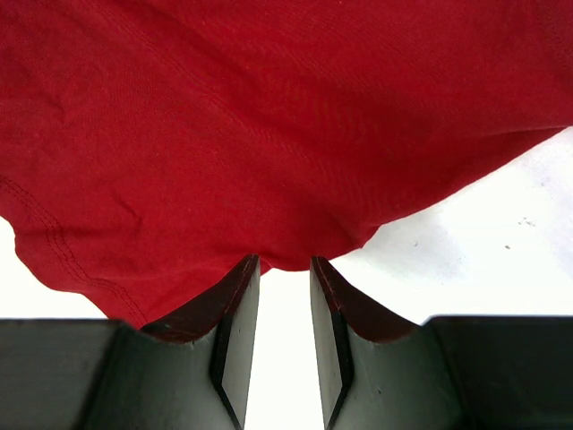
Estimate, in the real 3D scene, the distance from the point at [529, 249] to the puckered hem at [357, 235].
about 10.1cm
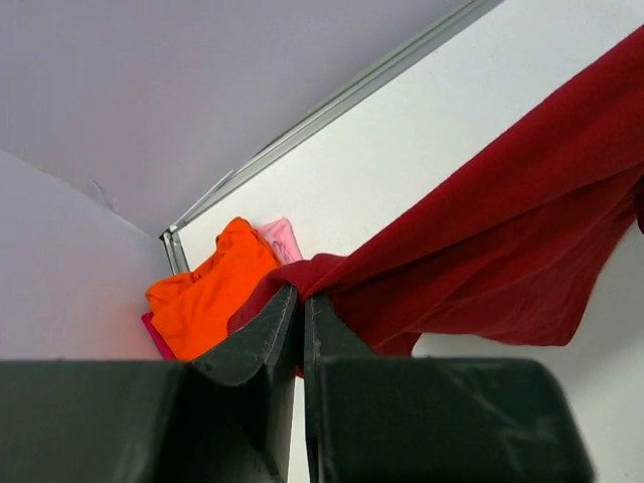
Estimate, in the real 3D scene, the distance from the orange t-shirt at [206, 292] to the pale pink t-shirt at [280, 239].
about 15.0cm
